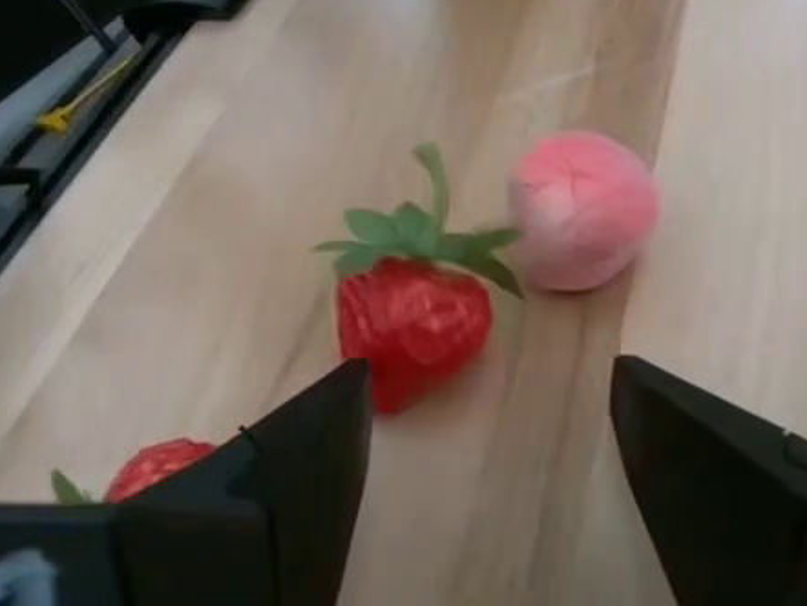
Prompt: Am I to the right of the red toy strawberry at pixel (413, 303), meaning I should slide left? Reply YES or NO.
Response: YES.

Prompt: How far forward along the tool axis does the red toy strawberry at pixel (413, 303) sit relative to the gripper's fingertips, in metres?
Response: 0.008 m.

